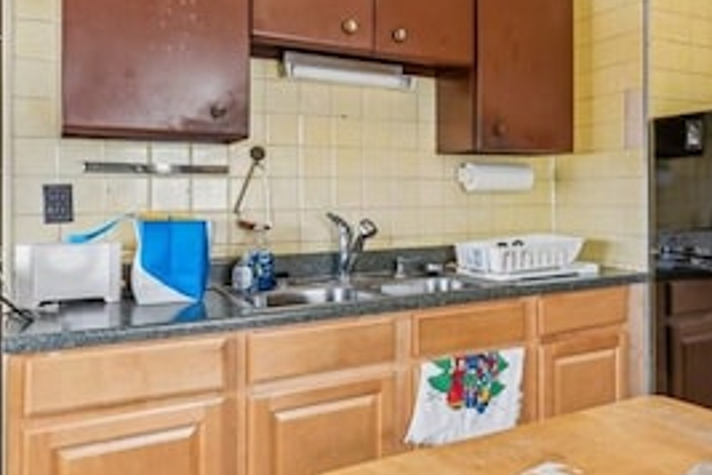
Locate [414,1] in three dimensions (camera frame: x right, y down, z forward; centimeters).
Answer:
(22, -86, 257)

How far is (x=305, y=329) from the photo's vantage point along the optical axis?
2120 mm

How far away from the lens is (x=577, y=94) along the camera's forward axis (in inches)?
118

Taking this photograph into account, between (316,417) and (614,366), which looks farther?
(614,366)

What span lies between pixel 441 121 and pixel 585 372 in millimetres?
1185

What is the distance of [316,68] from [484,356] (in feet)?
3.89

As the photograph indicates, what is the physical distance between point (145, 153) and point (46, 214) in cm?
33

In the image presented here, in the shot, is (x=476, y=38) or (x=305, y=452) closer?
(x=305, y=452)

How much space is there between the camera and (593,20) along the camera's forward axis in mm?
2887

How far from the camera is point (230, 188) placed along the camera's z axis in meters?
2.74

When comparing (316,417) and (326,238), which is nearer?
(316,417)

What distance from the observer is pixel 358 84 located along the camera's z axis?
274cm

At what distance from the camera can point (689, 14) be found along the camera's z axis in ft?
8.73

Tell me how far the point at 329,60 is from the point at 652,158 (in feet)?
4.25

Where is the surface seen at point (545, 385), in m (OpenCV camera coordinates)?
(0.67, 0.52, 2.45)

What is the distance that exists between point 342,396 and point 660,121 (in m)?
1.54

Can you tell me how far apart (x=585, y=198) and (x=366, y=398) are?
4.53 feet

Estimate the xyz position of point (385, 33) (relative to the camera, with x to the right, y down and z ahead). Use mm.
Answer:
(117, -730, 2545)

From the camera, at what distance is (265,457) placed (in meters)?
2.13

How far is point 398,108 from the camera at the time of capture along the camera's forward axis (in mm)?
2945

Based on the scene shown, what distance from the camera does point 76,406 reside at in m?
1.97
